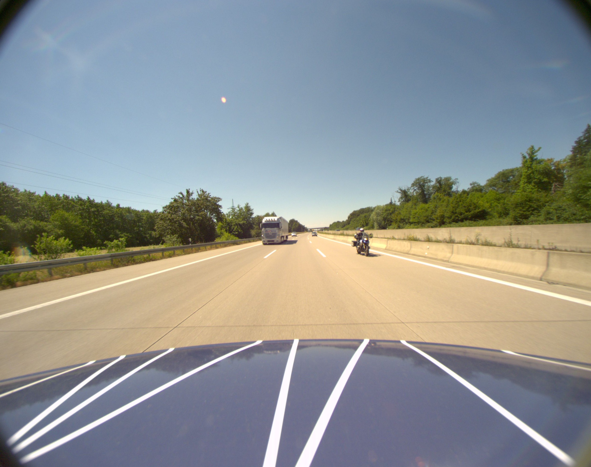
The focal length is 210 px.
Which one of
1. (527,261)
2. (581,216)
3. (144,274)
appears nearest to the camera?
(527,261)

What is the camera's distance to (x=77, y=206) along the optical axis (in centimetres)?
7113

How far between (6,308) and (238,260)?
8.50m

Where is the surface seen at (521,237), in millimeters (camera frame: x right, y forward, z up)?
(9255, 8527, -65)

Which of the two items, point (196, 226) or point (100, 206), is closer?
point (196, 226)

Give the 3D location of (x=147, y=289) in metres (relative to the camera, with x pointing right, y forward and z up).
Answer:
(-4.74, 6.59, -1.70)

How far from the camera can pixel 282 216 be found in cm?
3064

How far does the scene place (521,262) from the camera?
6409mm

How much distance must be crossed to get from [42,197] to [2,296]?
9302 centimetres

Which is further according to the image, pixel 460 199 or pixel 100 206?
pixel 100 206

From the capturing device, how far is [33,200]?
61125 mm

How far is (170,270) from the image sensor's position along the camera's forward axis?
9989 mm

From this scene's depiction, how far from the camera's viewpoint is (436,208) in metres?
49.2

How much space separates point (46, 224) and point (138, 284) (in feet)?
256

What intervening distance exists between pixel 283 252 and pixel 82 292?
474 inches

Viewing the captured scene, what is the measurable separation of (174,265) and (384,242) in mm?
14980

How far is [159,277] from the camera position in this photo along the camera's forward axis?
27.5ft

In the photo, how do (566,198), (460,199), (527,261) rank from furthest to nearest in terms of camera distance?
(460,199), (566,198), (527,261)

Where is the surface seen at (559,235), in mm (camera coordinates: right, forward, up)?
(9246, 7298, 25)

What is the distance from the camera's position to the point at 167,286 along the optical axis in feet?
22.5

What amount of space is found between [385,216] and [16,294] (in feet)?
264

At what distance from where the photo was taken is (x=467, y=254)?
333 inches

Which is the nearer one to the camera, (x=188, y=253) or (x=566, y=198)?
(x=188, y=253)
